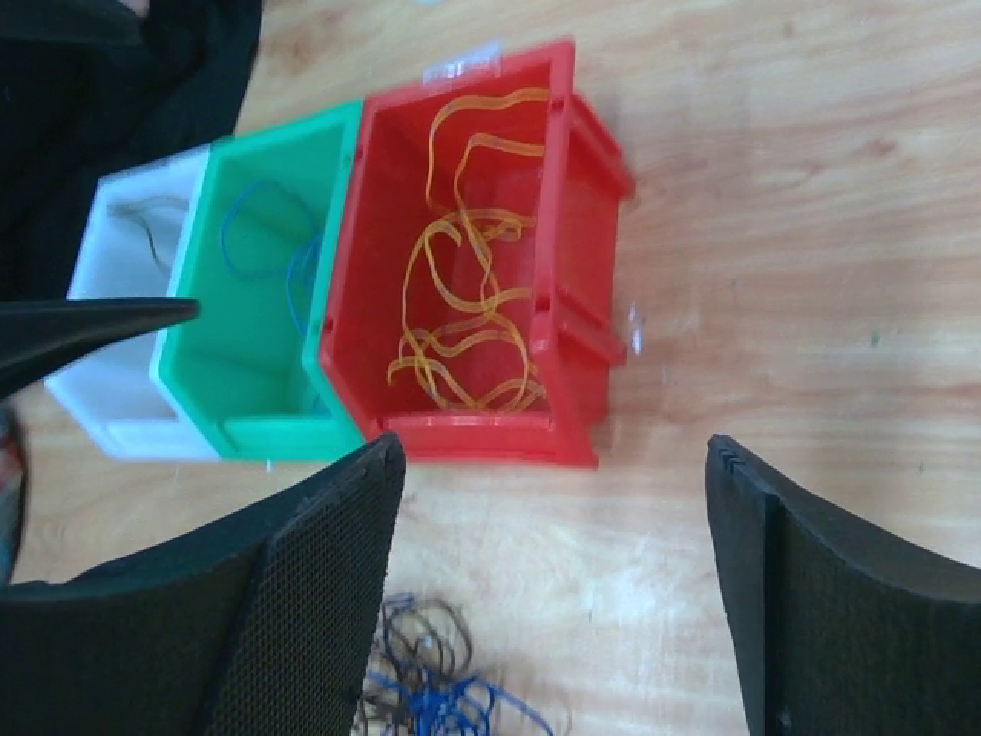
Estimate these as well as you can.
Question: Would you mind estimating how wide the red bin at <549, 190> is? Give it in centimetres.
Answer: 13.1 centimetres

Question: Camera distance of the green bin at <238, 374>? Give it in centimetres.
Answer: 38.4 centimetres

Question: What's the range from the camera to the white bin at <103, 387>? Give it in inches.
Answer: 16.8 inches

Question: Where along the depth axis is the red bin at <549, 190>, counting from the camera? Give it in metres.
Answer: 0.264 metres

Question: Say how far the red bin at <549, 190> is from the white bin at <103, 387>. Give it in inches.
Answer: 13.9 inches

